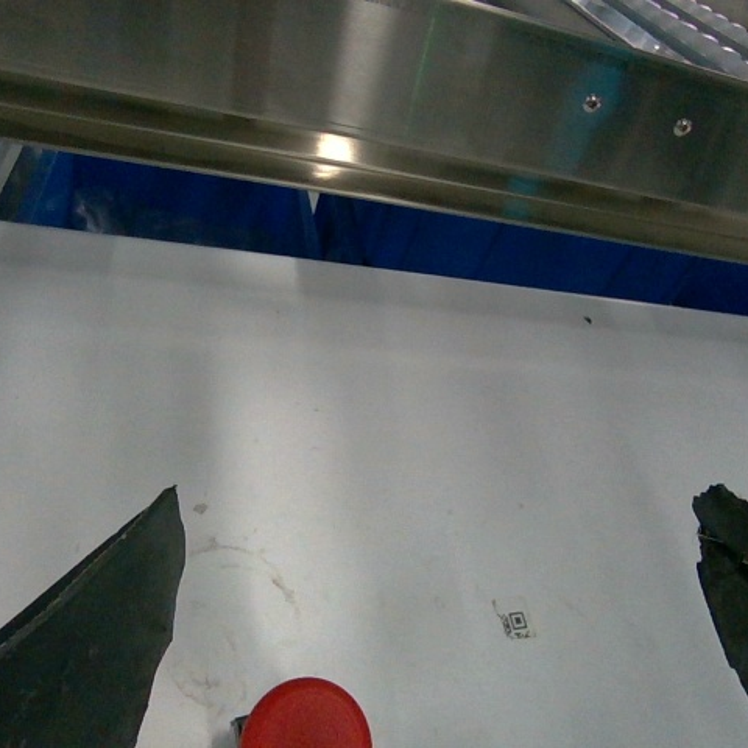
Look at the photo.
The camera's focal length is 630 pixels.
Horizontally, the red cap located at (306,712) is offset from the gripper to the left.
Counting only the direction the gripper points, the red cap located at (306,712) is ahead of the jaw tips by 1.3 inches.
